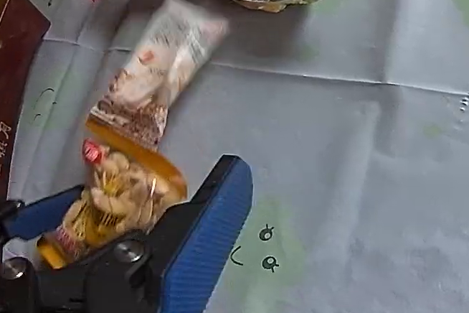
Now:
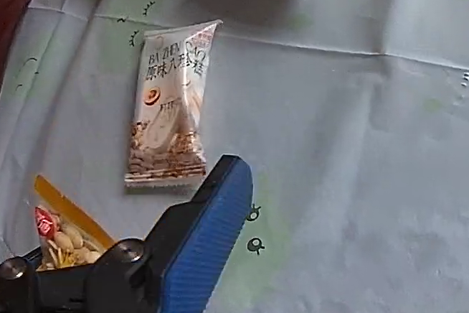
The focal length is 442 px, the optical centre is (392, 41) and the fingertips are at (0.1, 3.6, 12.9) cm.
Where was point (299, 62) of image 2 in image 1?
[306, 91]
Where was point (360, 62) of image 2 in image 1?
[364, 90]
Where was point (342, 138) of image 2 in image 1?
[348, 163]
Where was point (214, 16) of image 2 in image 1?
[224, 47]
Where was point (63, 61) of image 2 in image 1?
[80, 92]
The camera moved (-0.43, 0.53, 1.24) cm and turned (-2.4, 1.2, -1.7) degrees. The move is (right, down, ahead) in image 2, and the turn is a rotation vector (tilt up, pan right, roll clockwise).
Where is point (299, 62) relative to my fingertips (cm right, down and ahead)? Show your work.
In image 1: (306, 91)
Lens distortion: small
Corrected for the turn = (306, 91) rotated by (2.4, -1.2, 1.7) degrees = (296, 70)
Shift in y = 70 - 62 = 8 px, too small to triangulate
Estimated depth: about 21.0 cm
Right of the camera = (x - centre x) * depth / focal length = (299 - 392) * 21.0 / 442 = -4.4 cm
Down from the camera = (y - centre y) * depth / focal length = (62 - 41) * 21.0 / 442 = 1.0 cm
Offset = (right, down, depth) - fingertips = (-4.4, 1.0, 21.0) - (0.1, 3.6, 12.9) = (-4.5, -2.6, 8.1) cm
Between the fingers? no
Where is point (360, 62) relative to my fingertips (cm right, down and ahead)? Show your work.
In image 1: (364, 90)
Lens distortion: small
Corrected for the turn = (364, 90) rotated by (2.4, -1.2, 1.7) degrees = (354, 70)
Shift in y = 70 - 62 = 8 px, too small to triangulate
Estimated depth: about 20.6 cm
Right of the camera = (x - centre x) * depth / focal length = (360 - 392) * 20.6 / 442 = -1.5 cm
Down from the camera = (y - centre y) * depth / focal length = (62 - 41) * 20.6 / 442 = 1.0 cm
Offset = (right, down, depth) - fingertips = (-1.5, 1.0, 20.6) - (0.1, 3.6, 12.9) = (-1.6, -2.6, 7.7) cm
Between the fingers? no
